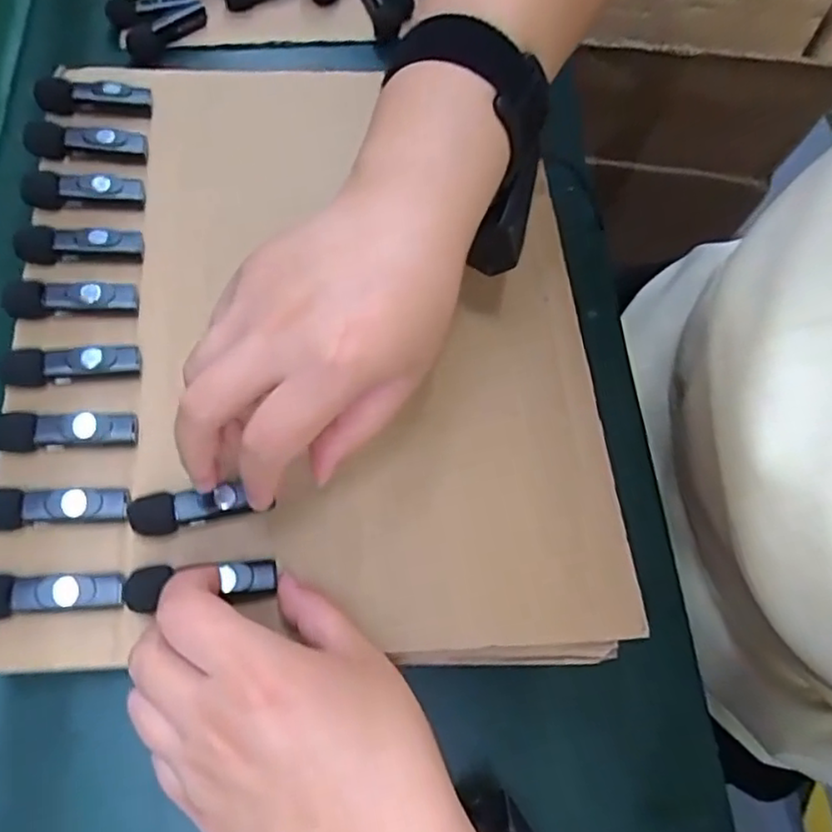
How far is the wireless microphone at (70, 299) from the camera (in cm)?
33.2
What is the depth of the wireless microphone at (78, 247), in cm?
34.4
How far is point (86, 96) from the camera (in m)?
0.383
